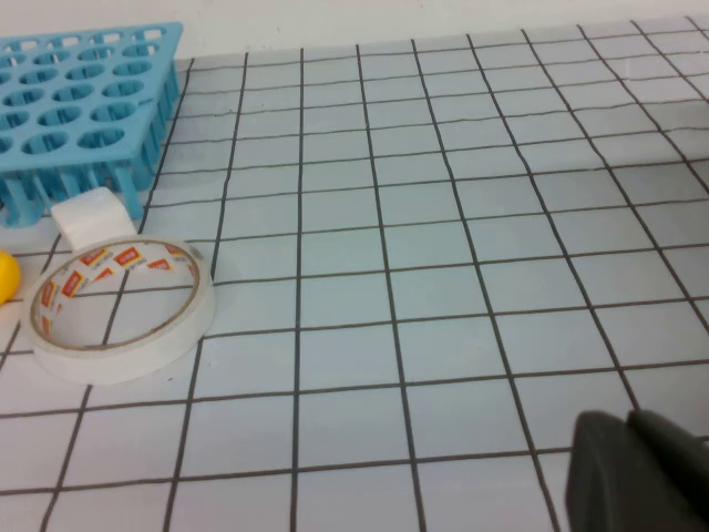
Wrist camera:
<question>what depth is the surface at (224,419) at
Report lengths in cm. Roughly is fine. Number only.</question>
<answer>29</answer>
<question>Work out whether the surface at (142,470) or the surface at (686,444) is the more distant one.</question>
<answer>surface at (142,470)</answer>
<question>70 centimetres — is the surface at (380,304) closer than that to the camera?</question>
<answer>Yes</answer>
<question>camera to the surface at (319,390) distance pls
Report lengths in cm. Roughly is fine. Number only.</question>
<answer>30</answer>
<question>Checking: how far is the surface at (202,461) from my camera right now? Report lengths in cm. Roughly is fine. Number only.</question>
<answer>27</answer>
